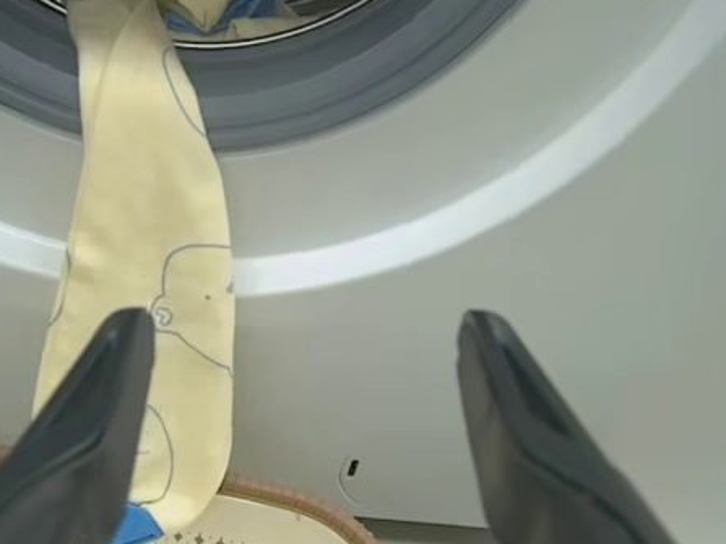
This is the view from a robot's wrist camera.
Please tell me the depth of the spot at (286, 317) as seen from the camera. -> Roughly 0.429 metres from the viewpoint.
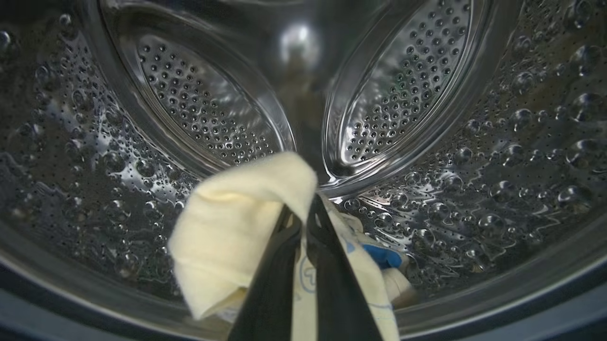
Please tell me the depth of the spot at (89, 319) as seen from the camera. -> Roughly 0.127 metres from the viewpoint.
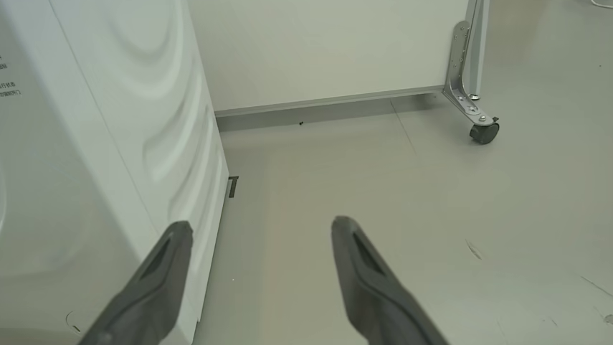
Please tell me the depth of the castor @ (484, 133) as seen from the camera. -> Roughly 0.883 metres from the viewpoint.
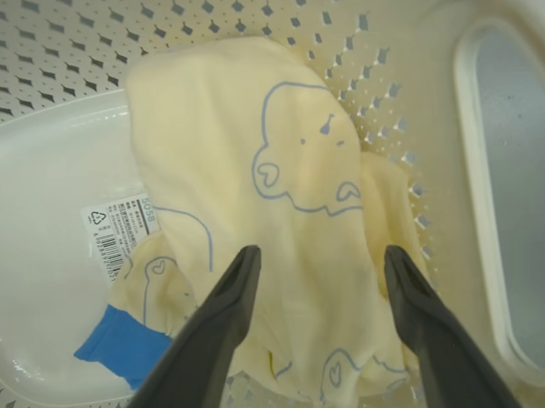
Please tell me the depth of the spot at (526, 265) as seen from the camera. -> Roughly 0.246 metres from the viewpoint.
